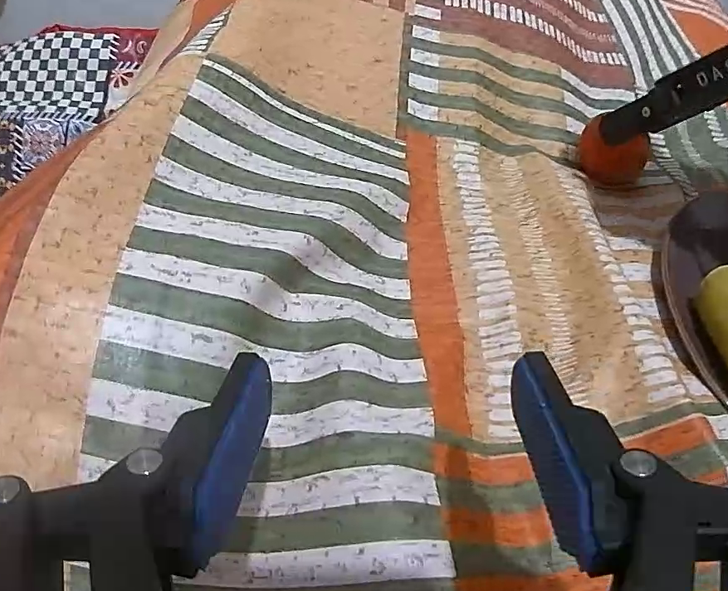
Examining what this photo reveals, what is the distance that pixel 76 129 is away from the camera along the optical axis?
0.523 m

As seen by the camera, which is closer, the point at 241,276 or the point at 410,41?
the point at 241,276

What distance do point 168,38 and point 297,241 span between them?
0.342 meters

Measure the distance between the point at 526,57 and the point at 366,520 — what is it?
0.328 metres

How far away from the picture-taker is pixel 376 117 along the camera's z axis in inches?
10.79

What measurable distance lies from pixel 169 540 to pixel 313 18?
0.303 meters

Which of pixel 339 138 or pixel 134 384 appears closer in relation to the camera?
pixel 134 384

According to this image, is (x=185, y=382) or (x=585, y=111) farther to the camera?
(x=585, y=111)

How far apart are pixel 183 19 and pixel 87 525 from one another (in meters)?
0.480

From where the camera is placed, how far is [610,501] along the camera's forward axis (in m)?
0.068

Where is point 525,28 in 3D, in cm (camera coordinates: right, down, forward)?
(12.4, -20.5, 34.2)

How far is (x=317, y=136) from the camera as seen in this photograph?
245 millimetres

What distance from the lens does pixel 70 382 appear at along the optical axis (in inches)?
5.49

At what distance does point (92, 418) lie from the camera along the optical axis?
0.456 ft

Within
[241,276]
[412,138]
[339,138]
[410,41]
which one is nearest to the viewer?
[241,276]

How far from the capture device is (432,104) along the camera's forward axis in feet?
0.958

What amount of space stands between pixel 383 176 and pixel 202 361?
0.449 ft

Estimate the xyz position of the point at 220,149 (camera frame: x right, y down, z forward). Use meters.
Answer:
(-0.062, -0.061, 0.207)

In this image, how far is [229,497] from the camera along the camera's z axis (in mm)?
85

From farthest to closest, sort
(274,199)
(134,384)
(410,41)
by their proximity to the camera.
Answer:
1. (410,41)
2. (274,199)
3. (134,384)

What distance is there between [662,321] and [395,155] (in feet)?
0.526

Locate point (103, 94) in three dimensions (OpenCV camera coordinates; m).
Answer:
(-0.329, -0.238, 0.539)

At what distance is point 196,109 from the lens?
208 mm
